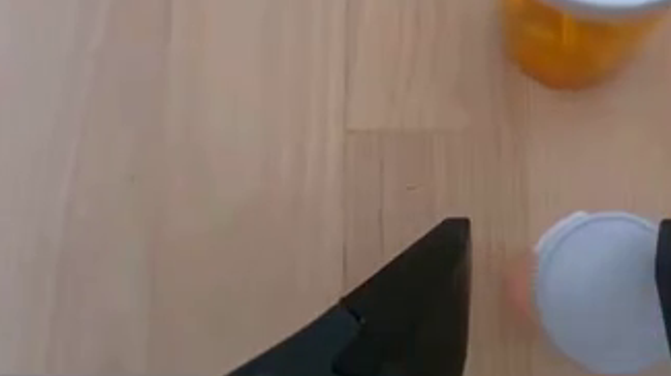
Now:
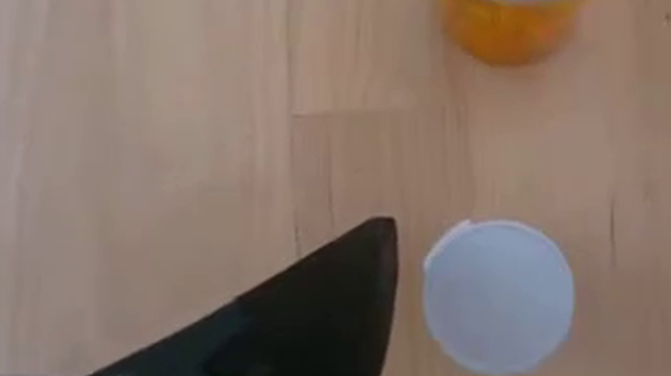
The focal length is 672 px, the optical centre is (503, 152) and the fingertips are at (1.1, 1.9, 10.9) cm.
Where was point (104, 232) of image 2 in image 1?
[151, 240]
